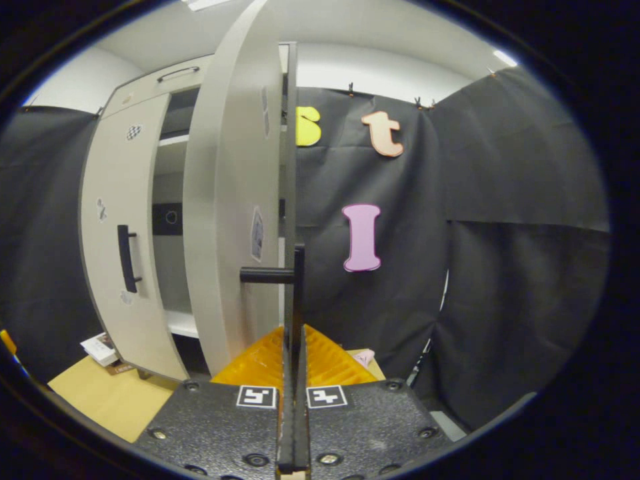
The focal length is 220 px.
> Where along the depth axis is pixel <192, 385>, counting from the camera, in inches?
about 2.1 inches
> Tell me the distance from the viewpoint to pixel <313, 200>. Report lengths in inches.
about 35.1 inches
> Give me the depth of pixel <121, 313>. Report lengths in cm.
about 31.0 centimeters
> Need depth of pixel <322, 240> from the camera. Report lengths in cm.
about 90.6 centimeters
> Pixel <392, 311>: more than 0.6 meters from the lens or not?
yep
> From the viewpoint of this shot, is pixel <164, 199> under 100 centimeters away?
yep
